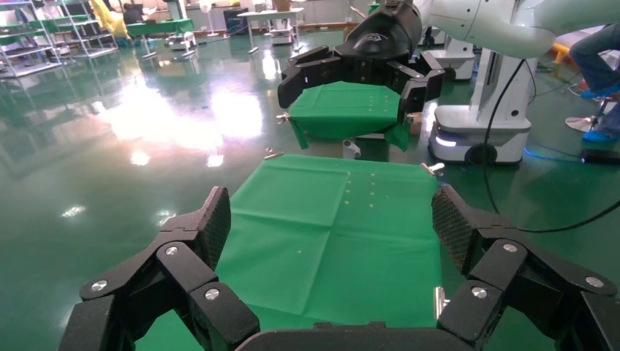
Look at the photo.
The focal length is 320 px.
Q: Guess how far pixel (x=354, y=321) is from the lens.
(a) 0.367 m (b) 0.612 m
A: b
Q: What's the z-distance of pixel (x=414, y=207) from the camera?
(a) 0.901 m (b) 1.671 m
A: a
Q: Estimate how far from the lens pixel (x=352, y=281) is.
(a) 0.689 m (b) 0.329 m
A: a
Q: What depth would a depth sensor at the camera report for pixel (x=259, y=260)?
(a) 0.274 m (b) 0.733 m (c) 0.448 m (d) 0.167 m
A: b
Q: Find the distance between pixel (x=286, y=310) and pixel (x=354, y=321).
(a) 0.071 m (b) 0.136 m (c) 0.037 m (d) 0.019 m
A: b
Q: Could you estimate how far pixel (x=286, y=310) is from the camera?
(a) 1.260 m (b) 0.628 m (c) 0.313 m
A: b
